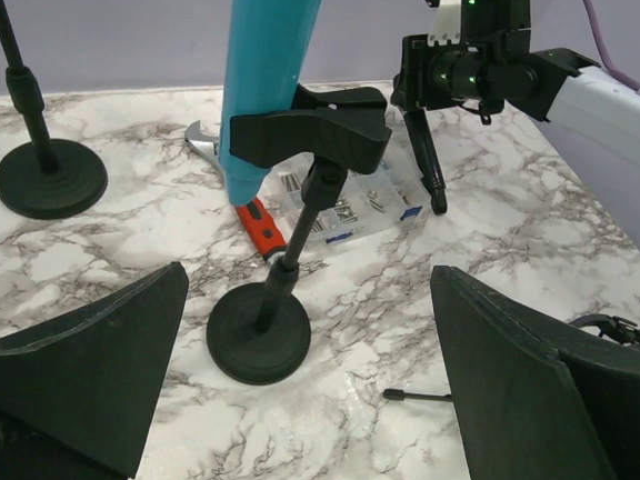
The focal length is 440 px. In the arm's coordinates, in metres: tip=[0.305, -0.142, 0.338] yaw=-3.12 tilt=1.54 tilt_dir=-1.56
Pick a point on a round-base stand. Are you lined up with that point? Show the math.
Round-base stand: pixel (251, 357)
Spot straight below the gripper: (221, 455)
Error right in the image ≈ 0.015 m
Error up in the image ≈ 0.086 m
Image right, in the arm's axes = (cos(yaw), sin(yaw)) = (cos(-3.12), sin(-3.12)) = (-1.000, -0.022)
Image up, in the arm's axes = (-sin(yaw), cos(yaw)) = (0.022, -1.000)
Move = error right × image right + error up × image up = 0.015 × (-1.000, -0.022) + 0.086 × (0.022, -1.000) = (-0.013, -0.086) m
Goal = tip + move = (0.305, -0.142) + (-0.013, -0.086) = (0.292, -0.228) m
Distance to move = √((-0.013)² + (-0.086)²) = 0.087 m
Lined up (within 0.02 m)? 0.087 ≥ 0.02, so no
